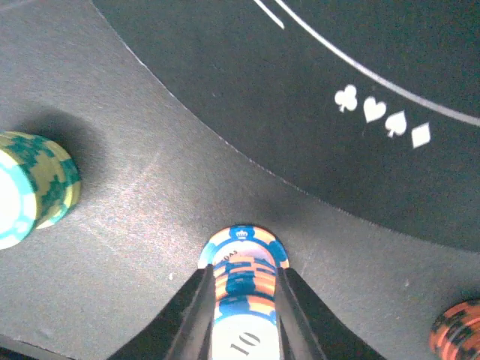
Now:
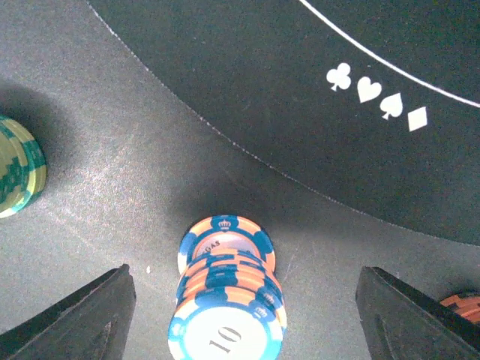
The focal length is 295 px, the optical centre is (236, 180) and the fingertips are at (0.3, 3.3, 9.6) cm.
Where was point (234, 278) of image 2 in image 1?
[252, 284]
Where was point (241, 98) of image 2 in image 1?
[256, 119]
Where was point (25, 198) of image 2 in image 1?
[62, 211]
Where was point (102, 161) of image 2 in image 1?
[130, 177]
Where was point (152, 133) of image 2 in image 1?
[176, 152]
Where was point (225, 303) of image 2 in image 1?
[247, 311]
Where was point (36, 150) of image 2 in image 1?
[72, 168]
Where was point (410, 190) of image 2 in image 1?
[416, 203]
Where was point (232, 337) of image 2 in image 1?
[252, 342]
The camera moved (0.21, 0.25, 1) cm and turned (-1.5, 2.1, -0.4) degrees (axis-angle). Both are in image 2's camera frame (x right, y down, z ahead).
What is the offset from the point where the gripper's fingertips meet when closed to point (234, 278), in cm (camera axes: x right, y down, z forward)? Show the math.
In image 1: (252, 284)
Lens distortion: small
Corrected for the turn = (252, 284) rotated by (1.5, -2.1, 0.4) degrees = (240, 275)
Disparity in x = 240 - 234 = 6 px, too small to triangulate
Depth by eye ~ 9.8 cm
Right of the camera = (x - centre x) * depth / focal length = (234 - 236) * 9.8 / 295 = -0.1 cm
Down from the camera = (y - centre y) * depth / focal length = (278 - 180) * 9.8 / 295 = 3.3 cm
Offset = (right, down, depth) - fingertips = (-0.1, 3.3, 9.8) - (0.3, 3.3, 9.6) = (-0.4, 0.0, 0.2) cm
Between the fingers? yes
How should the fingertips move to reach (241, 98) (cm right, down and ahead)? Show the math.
In image 1: (256, 119)
Lens distortion: small
Corrected for the turn = (256, 119) rotated by (1.5, -2.1, 0.4) degrees = (246, 111)
Disparity in y = 111 - 98 = 13 px
Pixels from centre = 111 - 180 = -69 px
Depth = (focal length * move down - pixels from centre * move ahead) / disparity = (295 * 0.25 - (-69) * 1) / 13 = (73.75 - (-69)) / 13 = 142.75 / 13 = 11.0 cm
Right of the camera = (x - centre x) * depth / focal length = (241 - 236) * 11.0 / 295 = 0.2 cm
Down from the camera = (y - centre y) * depth / focal length = (98 - 180) * 11.0 / 295 = -3.1 cm
Offset = (right, down, depth) - fingertips = (0.2, -3.1, 11.0) - (0.3, 3.3, 9.6) = (-0.1, -6.4, 1.4) cm
Between the fingers? no
